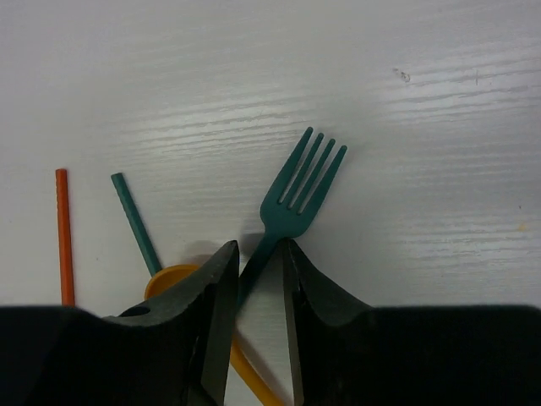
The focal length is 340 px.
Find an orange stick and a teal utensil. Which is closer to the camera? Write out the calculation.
Orange stick: pixel (62, 200), depth: about 16.9 cm
Teal utensil: pixel (288, 216), depth: about 14.4 cm
Compare the depths: 14.4 < 16.9
Closer to the camera: teal utensil
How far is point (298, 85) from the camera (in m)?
0.136
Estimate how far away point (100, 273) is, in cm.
17.6
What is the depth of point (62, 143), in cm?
16.5
